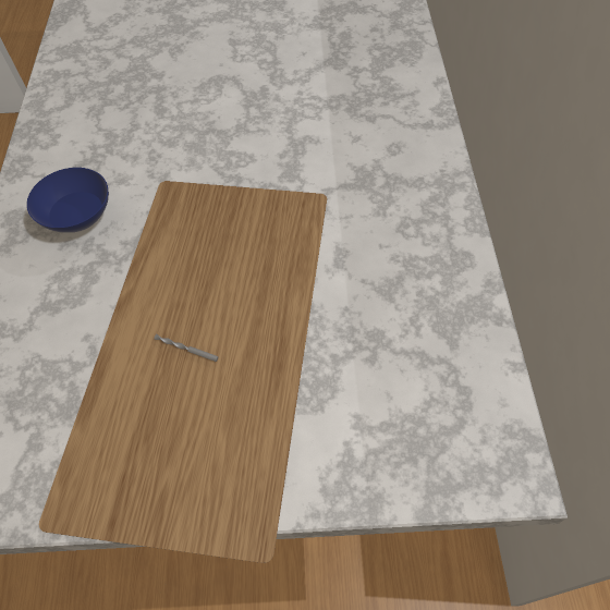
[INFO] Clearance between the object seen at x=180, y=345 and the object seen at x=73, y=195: 15 centimetres
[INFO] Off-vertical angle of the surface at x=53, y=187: 31 degrees
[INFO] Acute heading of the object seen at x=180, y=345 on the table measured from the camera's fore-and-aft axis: 66 degrees
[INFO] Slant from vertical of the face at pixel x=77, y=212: 90 degrees
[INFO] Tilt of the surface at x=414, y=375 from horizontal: 0 degrees
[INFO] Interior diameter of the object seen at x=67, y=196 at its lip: 9 centimetres
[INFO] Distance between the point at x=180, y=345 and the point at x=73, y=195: 25 centimetres
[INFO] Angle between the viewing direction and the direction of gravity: 32 degrees
